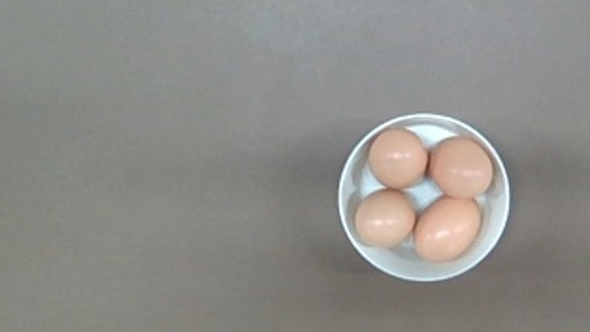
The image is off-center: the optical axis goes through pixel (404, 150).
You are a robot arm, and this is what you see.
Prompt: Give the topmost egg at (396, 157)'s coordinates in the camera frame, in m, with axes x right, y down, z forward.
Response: (-0.005, 0.005, 0.500)

